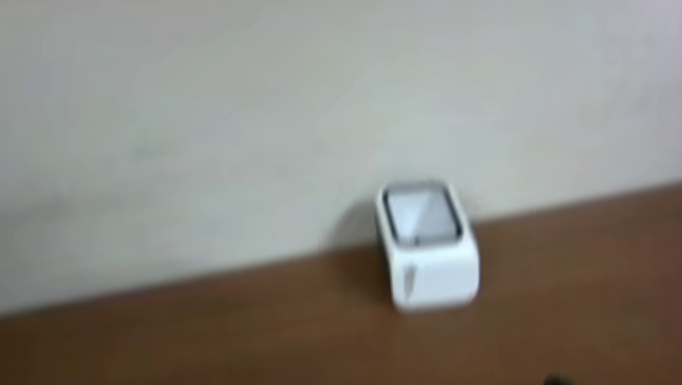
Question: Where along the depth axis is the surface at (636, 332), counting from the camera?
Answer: 54.2 cm

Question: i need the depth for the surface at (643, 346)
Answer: 52.7 cm

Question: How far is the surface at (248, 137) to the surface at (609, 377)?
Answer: 41.0 cm

